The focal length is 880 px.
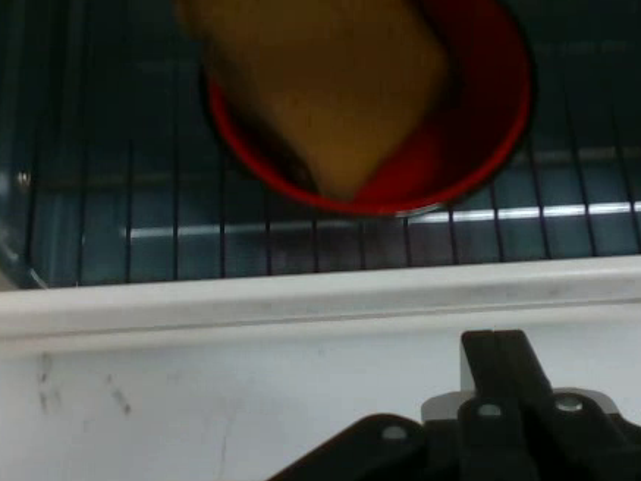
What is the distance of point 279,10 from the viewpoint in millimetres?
409

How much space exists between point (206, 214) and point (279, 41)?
0.335ft

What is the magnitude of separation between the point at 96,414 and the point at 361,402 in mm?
128

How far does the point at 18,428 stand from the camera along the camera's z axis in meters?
0.427

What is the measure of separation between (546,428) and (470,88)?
13.03 inches

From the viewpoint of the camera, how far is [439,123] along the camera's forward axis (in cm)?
45.4

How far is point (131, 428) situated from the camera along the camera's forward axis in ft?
1.393

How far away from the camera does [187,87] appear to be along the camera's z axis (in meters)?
0.497

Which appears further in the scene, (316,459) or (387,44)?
(387,44)

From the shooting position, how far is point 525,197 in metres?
0.461

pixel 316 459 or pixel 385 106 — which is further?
pixel 385 106

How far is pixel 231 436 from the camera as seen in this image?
422mm

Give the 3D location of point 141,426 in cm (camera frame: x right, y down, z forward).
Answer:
(-8.5, 8.9, 42.5)

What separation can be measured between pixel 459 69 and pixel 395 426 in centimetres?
33.7

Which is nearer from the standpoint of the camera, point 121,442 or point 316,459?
point 316,459

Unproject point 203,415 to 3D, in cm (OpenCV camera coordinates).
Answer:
(-5.6, 8.5, 42.7)

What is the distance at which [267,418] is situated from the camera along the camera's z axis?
16.74 inches

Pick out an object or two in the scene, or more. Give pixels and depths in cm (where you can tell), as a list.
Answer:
- orange-brown food (317, 54): 41.9 cm
- red dish (478, 112): 44.3 cm
- wire rack (618, 207)
